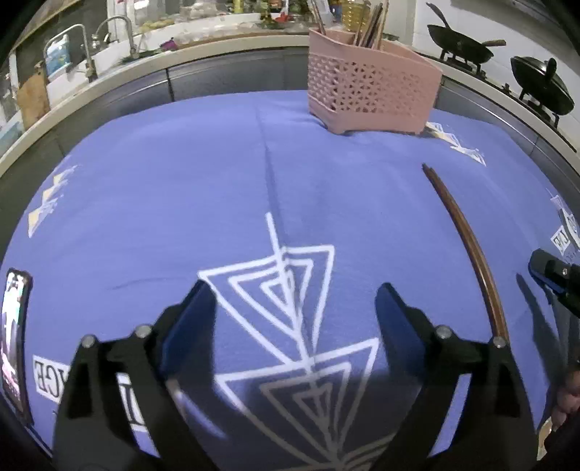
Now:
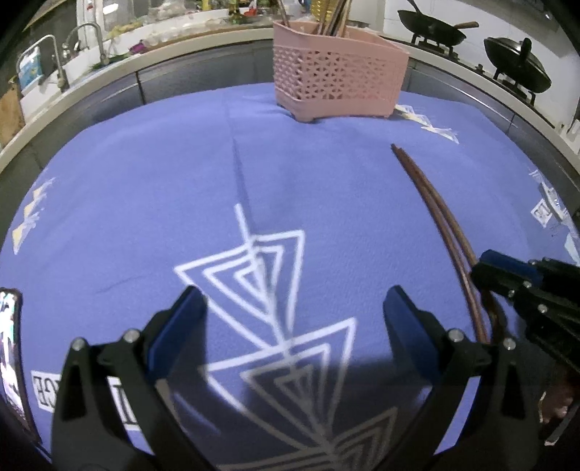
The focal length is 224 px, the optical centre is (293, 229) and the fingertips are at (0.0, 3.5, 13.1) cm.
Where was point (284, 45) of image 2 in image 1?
[321, 53]
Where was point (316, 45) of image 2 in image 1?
[352, 56]
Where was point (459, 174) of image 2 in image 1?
[485, 198]
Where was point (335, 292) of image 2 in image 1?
[361, 311]
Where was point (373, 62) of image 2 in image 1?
[408, 77]
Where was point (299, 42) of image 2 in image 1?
[335, 52]
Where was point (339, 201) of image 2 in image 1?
[371, 219]
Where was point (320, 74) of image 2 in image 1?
[356, 86]
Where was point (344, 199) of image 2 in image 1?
[375, 217]
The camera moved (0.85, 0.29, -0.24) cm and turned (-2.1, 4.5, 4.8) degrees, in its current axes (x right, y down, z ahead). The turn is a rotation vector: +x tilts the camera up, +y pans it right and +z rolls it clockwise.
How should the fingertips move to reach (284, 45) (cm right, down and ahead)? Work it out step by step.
Match in image 1: (321, 53)
Lens distortion: too large to triangulate
Estimated depth ≈ 18.1 cm
Right of the camera ≈ -1.0 cm
Down from the camera ≈ -19.9 cm
From the fingertips = (right, down, depth) − fingertips = (-1.0, -19.9, 18.1) − (0.0, 3.5, 13.1) = (-1.0, -23.4, 5.0) cm
If I closed now, would that point be between the fingertips? no
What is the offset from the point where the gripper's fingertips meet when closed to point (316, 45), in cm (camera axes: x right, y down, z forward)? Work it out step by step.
Match in image 1: (352, 56)
Lens distortion: too large to triangulate
Estimated depth ≈ 16.1 cm
Right of the camera ≈ 2.2 cm
Down from the camera ≈ -17.8 cm
From the fingertips = (right, down, depth) − fingertips = (2.2, -17.8, 16.1) − (0.0, 3.5, 13.1) = (2.2, -21.3, 3.0) cm
If I closed now, would that point be between the fingertips? no
